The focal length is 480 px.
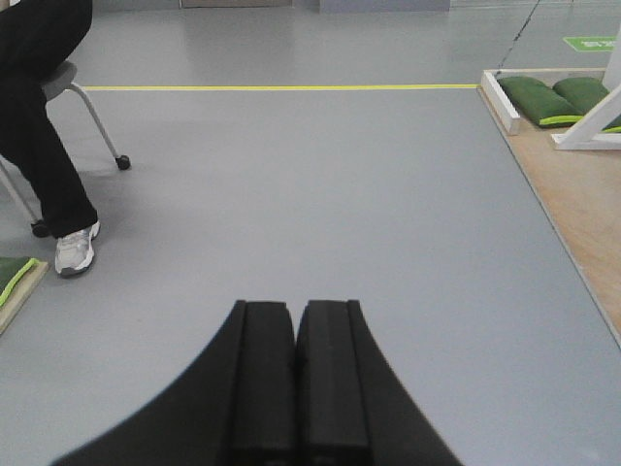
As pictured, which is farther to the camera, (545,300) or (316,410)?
(545,300)

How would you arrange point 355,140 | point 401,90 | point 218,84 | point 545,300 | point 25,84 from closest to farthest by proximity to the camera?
point 545,300 → point 25,84 → point 355,140 → point 401,90 → point 218,84

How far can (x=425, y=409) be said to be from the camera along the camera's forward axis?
1040 mm

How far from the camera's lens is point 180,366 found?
3.796 feet

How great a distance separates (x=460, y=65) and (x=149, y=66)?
5.939 ft

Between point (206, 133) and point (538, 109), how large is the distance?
1405 mm

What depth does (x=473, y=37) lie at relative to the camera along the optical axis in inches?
119.15

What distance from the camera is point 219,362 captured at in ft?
0.36

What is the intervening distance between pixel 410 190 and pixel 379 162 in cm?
21.5

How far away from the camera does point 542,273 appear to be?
1341 millimetres

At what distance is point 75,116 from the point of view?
2365mm

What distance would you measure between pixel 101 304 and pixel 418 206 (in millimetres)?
1033

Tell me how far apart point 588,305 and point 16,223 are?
1.78 metres

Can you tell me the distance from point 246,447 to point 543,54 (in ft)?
10.17

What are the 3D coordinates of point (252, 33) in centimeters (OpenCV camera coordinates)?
(-32.9, -123.0, 337.8)

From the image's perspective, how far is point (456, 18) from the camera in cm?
335.9

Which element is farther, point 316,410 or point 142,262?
point 142,262

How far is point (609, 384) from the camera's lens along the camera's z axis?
1.06 m

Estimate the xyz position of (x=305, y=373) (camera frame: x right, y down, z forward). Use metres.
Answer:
(0.001, 0.037, 0.107)

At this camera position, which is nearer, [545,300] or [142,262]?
[545,300]

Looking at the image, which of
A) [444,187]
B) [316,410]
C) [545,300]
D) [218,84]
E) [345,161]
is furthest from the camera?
[218,84]

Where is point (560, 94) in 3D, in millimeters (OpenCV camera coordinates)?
(1159, -509, 2157)

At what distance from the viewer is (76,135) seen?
220.0 cm
